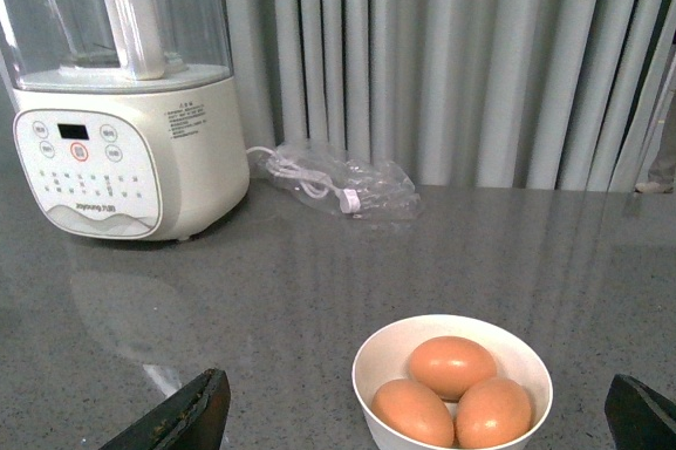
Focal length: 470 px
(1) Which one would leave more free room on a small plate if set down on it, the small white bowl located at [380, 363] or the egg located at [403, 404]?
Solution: The egg
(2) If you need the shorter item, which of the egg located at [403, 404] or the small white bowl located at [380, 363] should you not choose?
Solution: The small white bowl
